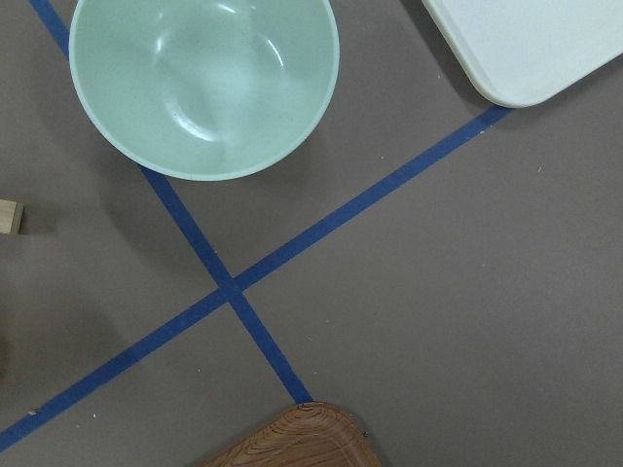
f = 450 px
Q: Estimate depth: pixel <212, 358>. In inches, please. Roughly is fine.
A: Depth: 11 in.
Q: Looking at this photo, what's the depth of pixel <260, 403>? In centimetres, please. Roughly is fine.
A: 28 cm from the camera.
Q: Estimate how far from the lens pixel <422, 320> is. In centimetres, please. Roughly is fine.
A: It's about 29 cm away.
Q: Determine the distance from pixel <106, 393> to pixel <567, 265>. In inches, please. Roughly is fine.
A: I get 12 in.
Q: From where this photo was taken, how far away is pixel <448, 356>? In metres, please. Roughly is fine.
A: Depth: 0.29 m.
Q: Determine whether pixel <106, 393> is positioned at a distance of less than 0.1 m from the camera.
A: No
